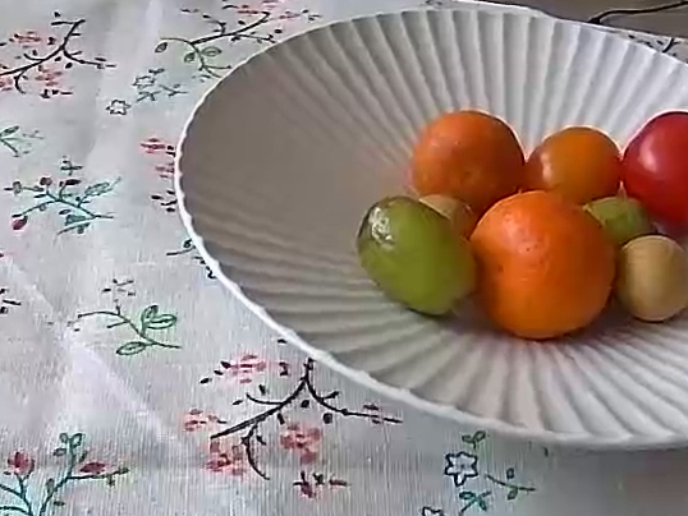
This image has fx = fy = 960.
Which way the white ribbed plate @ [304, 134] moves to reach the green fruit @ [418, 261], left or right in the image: right.
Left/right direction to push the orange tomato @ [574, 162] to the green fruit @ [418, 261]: left.
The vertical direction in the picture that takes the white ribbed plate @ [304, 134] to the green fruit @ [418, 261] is down.
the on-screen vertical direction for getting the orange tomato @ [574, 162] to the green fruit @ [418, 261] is down
